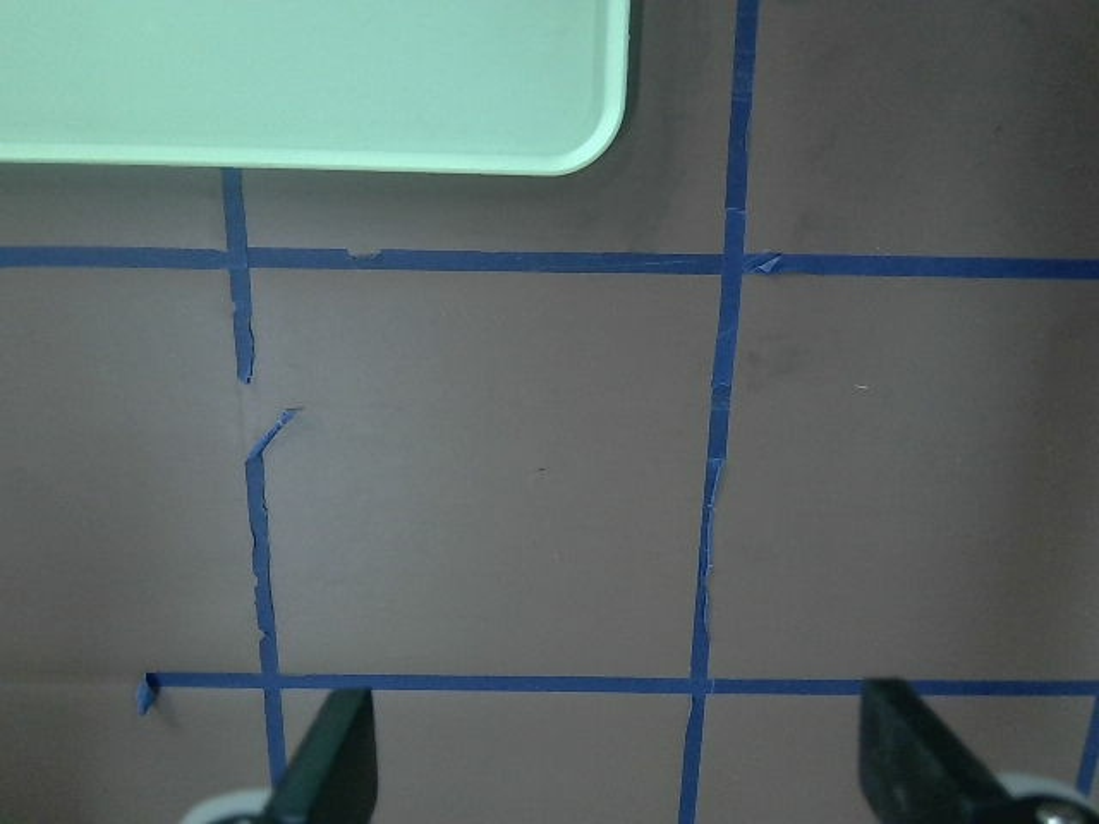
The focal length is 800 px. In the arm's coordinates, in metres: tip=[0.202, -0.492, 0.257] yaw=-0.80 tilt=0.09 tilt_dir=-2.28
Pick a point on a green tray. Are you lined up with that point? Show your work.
Green tray: at (493, 86)
Where the gripper would land: (575, 427)
Error right in the image ≈ -0.036 m
Error up in the image ≈ 0.167 m
Image right, in the arm's axes = (cos(yaw), sin(yaw)) = (cos(-0.80), sin(-0.80)) = (0.697, -0.717)
Image up, in the arm's axes = (-sin(yaw), cos(yaw)) = (0.717, 0.697)
Move = error right × image right + error up × image up = -0.036 × (0.697, -0.717) + 0.167 × (0.717, 0.697) = (0.095, 0.142) m
Target = tip + move = (0.202, -0.492) + (0.095, 0.142) = (0.297, -0.350) m
Length of the move = √(0.095² + 0.142²) = 0.171 m
Lined up (within 0.02 m)? 0.171 ≥ 0.02, so no
